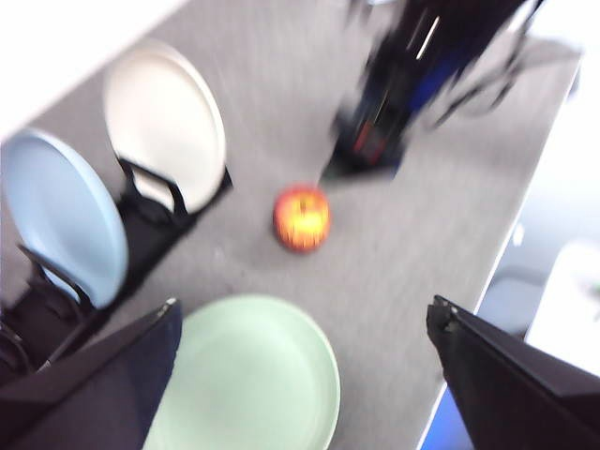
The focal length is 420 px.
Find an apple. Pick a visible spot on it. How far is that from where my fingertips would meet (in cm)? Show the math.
Where the fingertips would meet: pixel (306, 311), depth ≈ 13.3 cm
Apple: pixel (300, 218), depth ≈ 48.8 cm
Forward = object depth - fingertip depth = 48.8 - 13.3 = 35.5 cm
Right of the fingertips ≈ -0.7 cm
Down from the fingertips ≈ -3.5 cm
Distance = √(forward² + right² + down²) = √(35.5² + (-0.7)² + (-3.5)²) = 35.7 cm
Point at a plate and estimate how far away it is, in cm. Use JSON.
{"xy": [246, 376], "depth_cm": 44.6}
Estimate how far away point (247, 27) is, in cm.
85.1
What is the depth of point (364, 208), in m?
0.565
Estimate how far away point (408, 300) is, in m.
0.483
